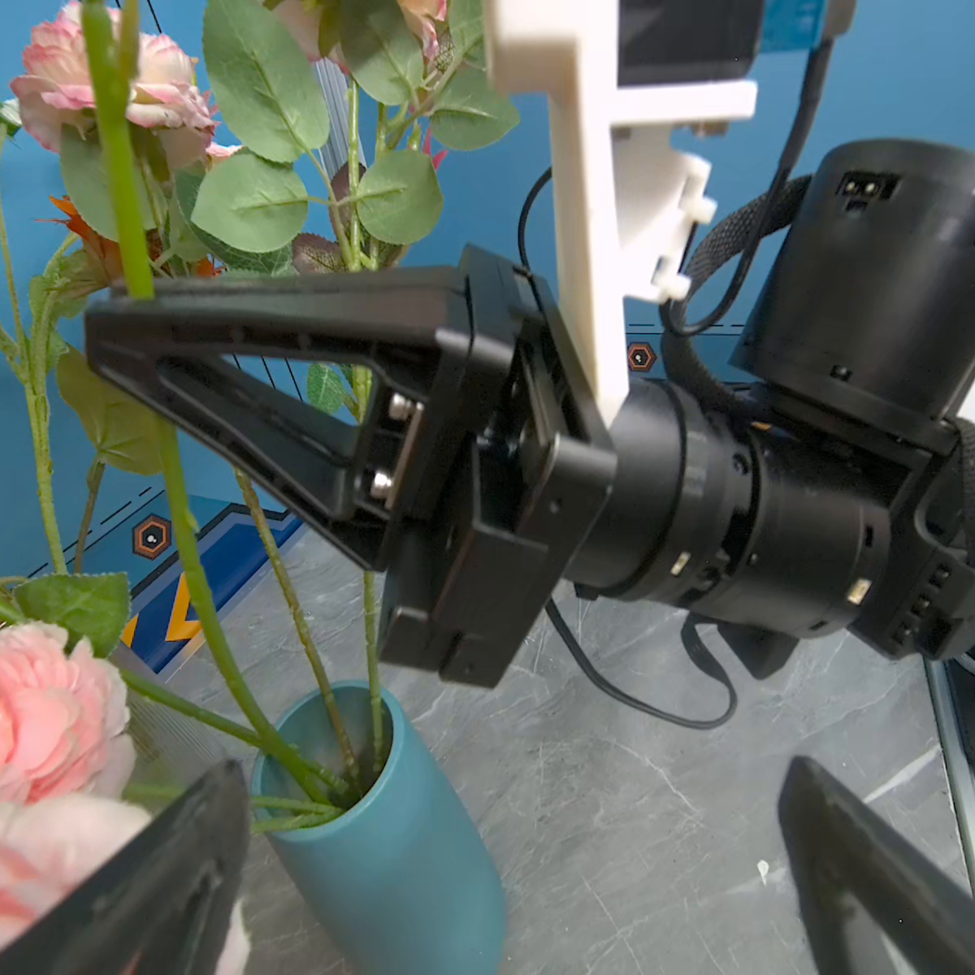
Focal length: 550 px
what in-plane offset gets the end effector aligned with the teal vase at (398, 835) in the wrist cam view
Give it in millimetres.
Left by 51 millimetres / down by 159 millimetres.
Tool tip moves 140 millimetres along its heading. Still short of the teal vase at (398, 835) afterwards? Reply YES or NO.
NO.
